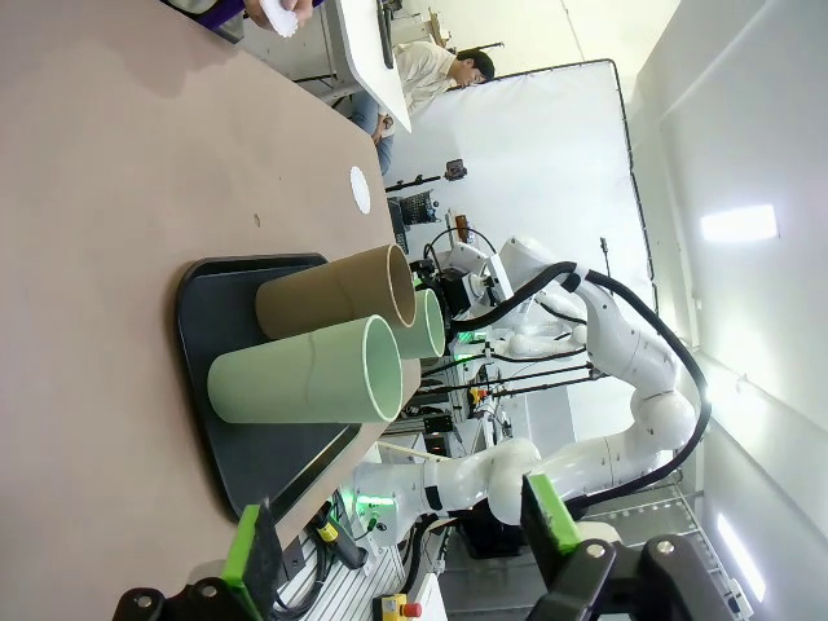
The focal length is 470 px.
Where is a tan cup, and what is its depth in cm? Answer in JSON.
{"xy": [369, 283], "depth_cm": 43.1}
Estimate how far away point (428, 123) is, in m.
3.094
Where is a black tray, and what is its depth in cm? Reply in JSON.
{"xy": [260, 462], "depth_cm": 44.0}
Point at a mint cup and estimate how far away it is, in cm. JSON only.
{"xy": [338, 374], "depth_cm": 33.8}
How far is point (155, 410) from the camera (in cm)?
32.3
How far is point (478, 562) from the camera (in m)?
3.456
